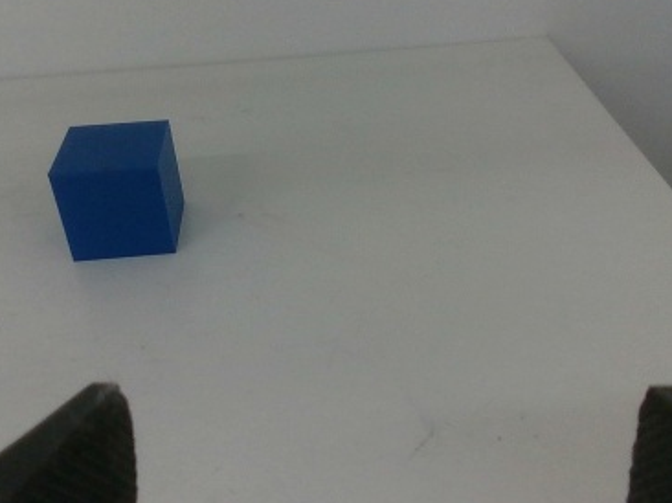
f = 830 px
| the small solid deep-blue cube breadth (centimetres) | 6.1 |
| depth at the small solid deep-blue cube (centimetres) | 39.2 |
